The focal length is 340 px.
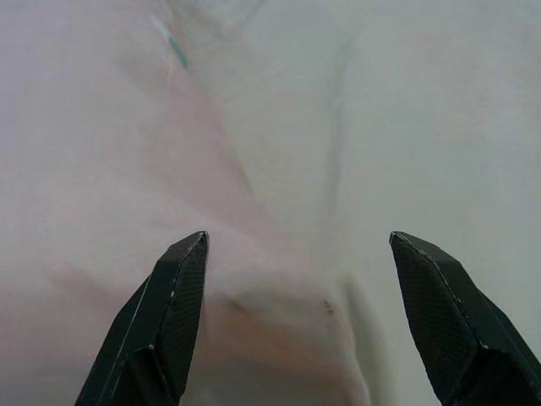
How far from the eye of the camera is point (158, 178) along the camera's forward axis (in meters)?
0.131

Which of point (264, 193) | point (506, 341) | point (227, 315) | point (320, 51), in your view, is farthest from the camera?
point (320, 51)

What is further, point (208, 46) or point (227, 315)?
point (208, 46)

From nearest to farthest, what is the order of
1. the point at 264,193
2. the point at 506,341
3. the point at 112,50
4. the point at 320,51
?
1. the point at 506,341
2. the point at 112,50
3. the point at 264,193
4. the point at 320,51

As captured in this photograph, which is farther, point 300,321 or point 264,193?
point 264,193

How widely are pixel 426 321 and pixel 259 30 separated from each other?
0.320 m

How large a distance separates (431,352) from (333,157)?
146 millimetres

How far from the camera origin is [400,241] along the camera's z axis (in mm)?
105

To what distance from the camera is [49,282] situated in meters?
0.101

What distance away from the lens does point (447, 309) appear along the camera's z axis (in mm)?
77

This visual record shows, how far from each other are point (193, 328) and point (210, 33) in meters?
0.340

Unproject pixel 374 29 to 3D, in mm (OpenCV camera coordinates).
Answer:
(88, -145, 286)

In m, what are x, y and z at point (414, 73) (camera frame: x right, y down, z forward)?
(0.104, -0.091, 0.242)

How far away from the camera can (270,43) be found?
12.32 inches

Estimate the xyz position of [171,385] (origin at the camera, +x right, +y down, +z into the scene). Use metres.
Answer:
(-0.022, 0.041, 0.075)

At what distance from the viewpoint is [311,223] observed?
0.625 ft

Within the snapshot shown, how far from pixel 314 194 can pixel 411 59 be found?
0.137m

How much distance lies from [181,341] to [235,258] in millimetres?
35

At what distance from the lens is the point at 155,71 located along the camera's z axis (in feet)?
0.540

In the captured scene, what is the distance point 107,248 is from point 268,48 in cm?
25.8

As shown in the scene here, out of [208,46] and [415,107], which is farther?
[208,46]

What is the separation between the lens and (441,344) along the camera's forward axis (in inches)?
3.12

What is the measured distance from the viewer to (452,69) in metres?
0.235
